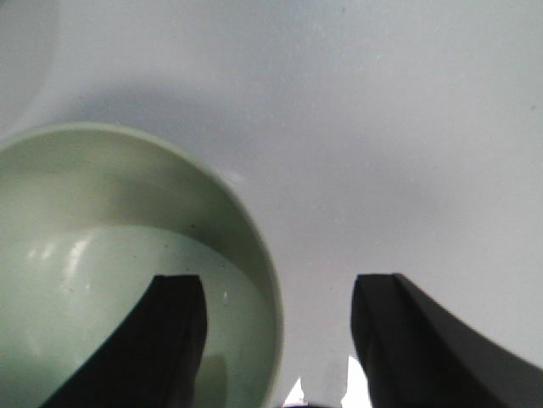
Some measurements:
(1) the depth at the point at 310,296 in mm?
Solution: The depth is 189 mm.
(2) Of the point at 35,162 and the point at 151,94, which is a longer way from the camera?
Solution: The point at 151,94 sits farther back.
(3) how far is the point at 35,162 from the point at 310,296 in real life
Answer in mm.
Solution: Just about 122 mm.
